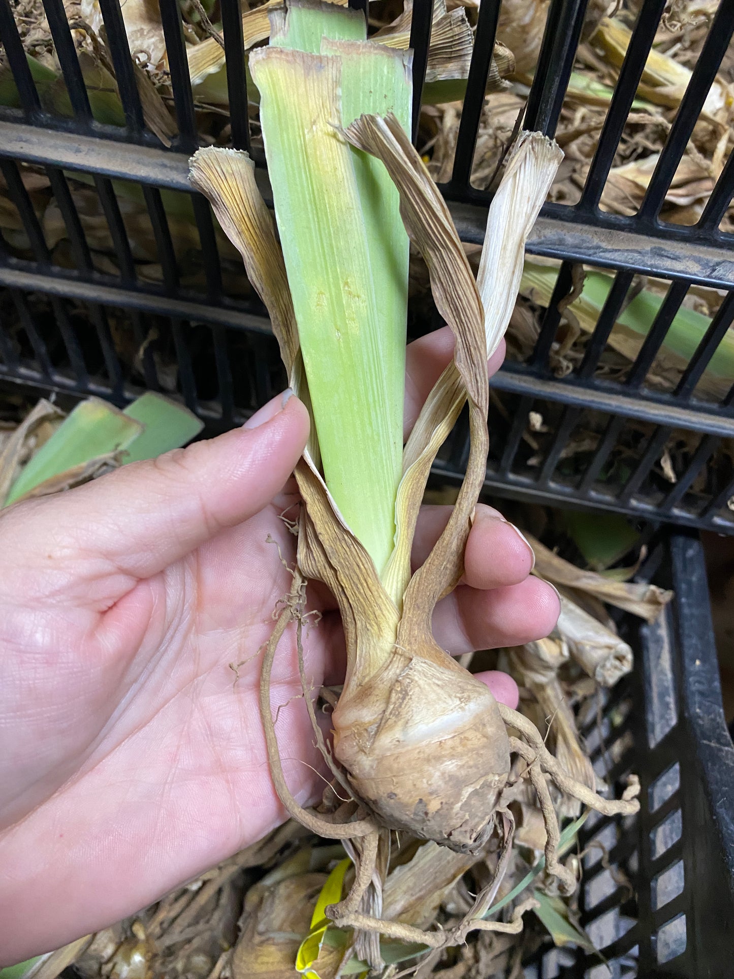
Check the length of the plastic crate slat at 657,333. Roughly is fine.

~0.03 metres

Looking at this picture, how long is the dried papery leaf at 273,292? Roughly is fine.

~0.13 metres

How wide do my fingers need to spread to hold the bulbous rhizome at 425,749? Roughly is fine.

~0.04 metres

